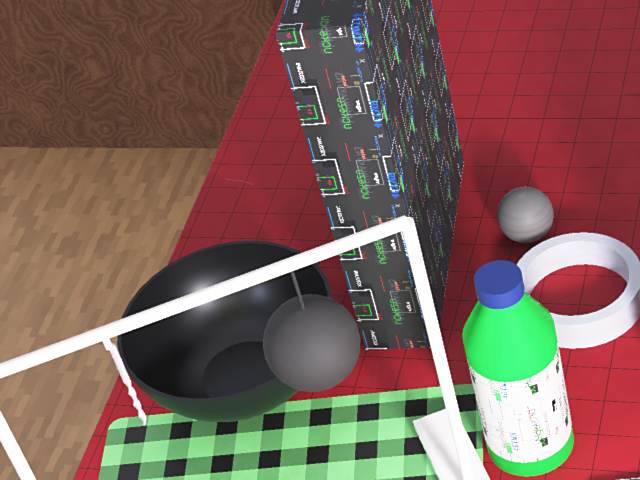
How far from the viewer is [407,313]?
119.5 centimetres

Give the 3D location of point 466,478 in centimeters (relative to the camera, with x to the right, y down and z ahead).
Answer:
(9.5, 15.5, 108.0)

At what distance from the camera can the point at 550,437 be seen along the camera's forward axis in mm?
1092

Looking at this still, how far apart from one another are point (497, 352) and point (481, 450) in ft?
0.403

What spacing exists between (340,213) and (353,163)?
48 millimetres

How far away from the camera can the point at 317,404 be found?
120.0 cm

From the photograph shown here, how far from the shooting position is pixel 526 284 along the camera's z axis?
122.4 cm

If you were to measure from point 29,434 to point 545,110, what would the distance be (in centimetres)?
106.6

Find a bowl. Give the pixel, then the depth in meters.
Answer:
(214, 333), 1.263 meters

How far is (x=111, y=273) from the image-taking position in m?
2.407

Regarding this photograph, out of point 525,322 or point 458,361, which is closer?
point 525,322

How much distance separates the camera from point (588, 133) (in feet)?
4.440

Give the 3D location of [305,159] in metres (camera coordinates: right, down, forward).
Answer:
(-0.012, -0.068, 1.406)

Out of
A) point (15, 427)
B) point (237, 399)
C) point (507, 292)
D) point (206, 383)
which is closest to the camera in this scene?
point (507, 292)

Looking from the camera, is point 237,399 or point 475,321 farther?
point 237,399

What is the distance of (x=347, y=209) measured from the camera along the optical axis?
1.132 meters

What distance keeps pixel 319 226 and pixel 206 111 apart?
119.7cm

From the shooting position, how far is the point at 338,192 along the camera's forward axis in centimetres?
112.2

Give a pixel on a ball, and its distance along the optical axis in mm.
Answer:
[525,214], 1246 mm
